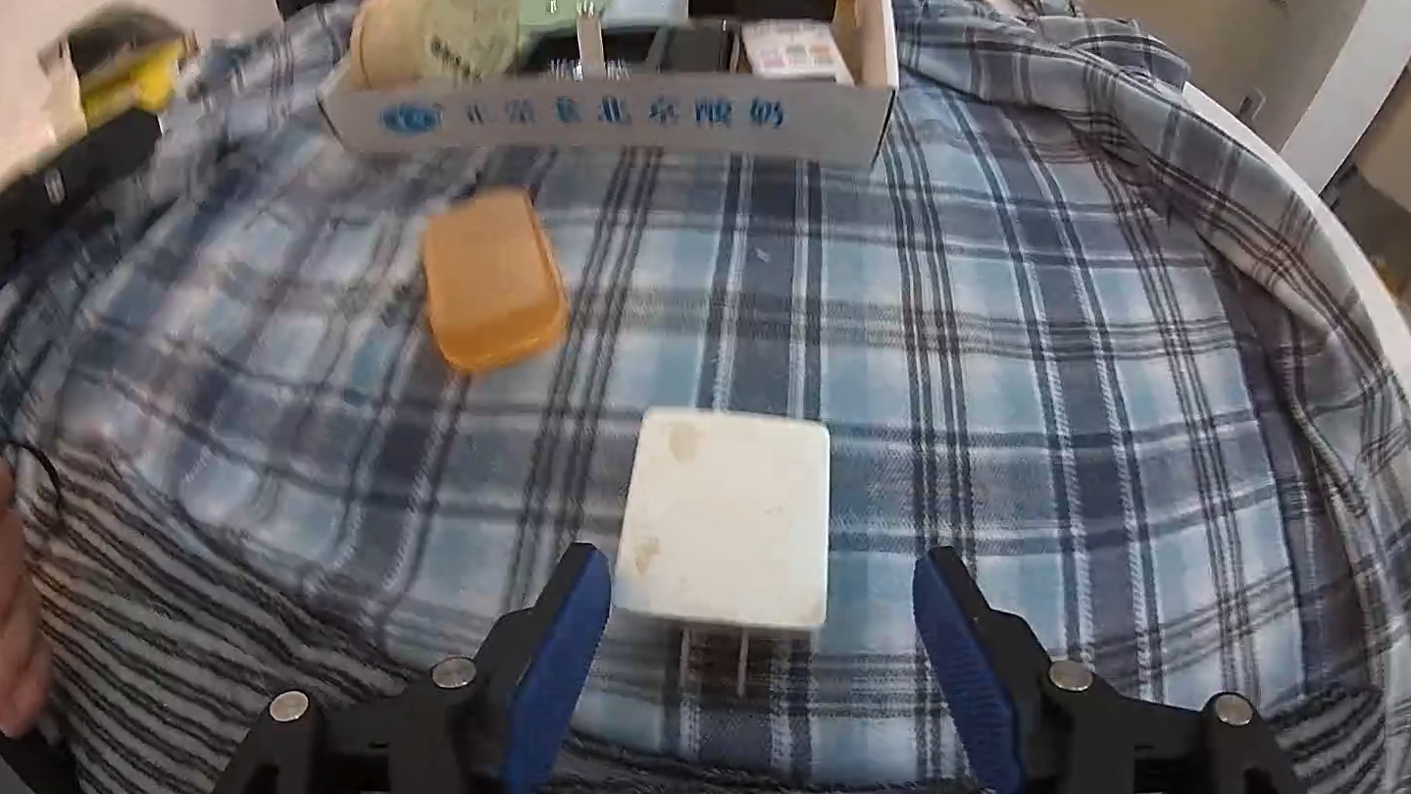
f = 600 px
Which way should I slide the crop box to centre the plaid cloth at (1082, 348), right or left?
right
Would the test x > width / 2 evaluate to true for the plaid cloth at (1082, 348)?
yes
